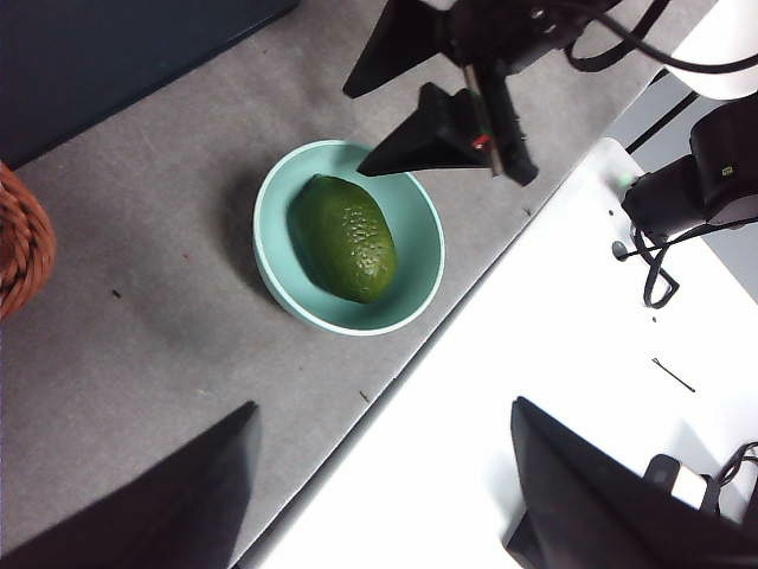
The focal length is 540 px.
Can you tell me the distance from the gripper's fingers to the teal bowl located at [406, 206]?
[1] 12.1 centimeters [2] 25.0 centimeters
Answer: 2
How far off are the gripper fingertips from the basket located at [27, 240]?
[1] 13.1 centimeters [2] 30.2 centimeters [3] 19.9 centimeters [4] 8.6 centimeters
Answer: 3
